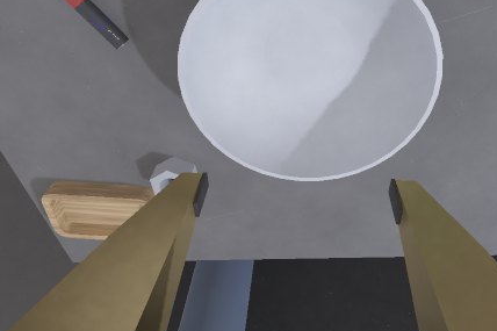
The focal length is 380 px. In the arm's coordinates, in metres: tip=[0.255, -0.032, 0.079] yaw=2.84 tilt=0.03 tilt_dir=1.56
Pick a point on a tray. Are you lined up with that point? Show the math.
Tray: at (91, 213)
Where the gripper would land: (302, 35)
Gap right in the picture ≈ -0.184 m
Gap up in the picture ≈ -0.177 m
Picture right, in the arm's axes = (cos(yaw), sin(yaw)) = (cos(2.84), sin(2.84)) = (-0.955, 0.297)
Picture up, in the arm's axes = (-sin(yaw), cos(yaw)) = (-0.297, -0.955)
Move = gap right * picture right + gap up * picture up = -0.184 * (-0.955, 0.297) + (-0.177) * (-0.297, -0.955) = (0.228, 0.114) m
New position = tip + move = (0.255, -0.032) + (0.228, 0.114) = (0.483, 0.082) m
Length of the move = sqrt(0.228^2 + 0.114^2) = 0.255 m
Lined up (within 0.02 m)? 0.255 >= 0.02, so no
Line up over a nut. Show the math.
Nut: at (170, 172)
Where the gripper would land: (302, 35)
Gap right in the picture ≈ -0.098 m
Gap up in the picture ≈ -0.110 m
Picture right, in the arm's axes = (cos(yaw), sin(yaw)) = (cos(2.84), sin(2.84)) = (-0.955, 0.297)
Picture up, in the arm's axes = (-sin(yaw), cos(yaw)) = (-0.297, -0.955)
Move = gap right * picture right + gap up * picture up = -0.098 * (-0.955, 0.297) + (-0.110) * (-0.297, -0.955) = (0.126, 0.076) m
New position = tip + move = (0.255, -0.032) + (0.126, 0.076) = (0.381, 0.044) m
Length of the move = sqrt(0.126^2 + 0.076^2) = 0.147 m
Lined up to begin with (within 0.02 m)? 0.147 >= 0.02, so no
